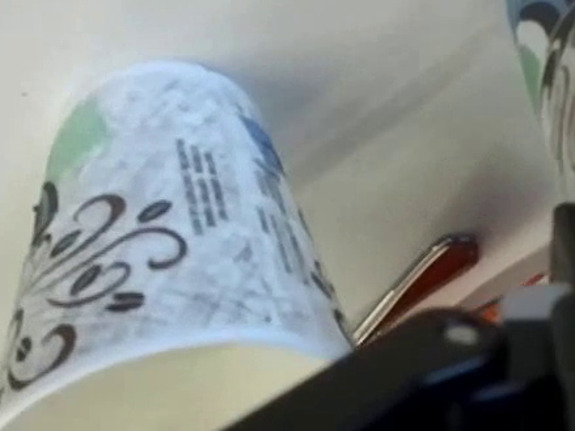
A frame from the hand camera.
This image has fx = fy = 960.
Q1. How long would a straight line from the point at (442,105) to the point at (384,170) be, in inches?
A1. 1.2

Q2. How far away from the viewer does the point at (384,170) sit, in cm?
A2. 31.3

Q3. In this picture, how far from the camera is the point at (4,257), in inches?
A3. 12.3

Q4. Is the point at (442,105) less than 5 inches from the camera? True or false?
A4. false

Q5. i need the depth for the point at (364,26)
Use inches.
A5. 10.8

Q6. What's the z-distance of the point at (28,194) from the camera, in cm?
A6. 29.8

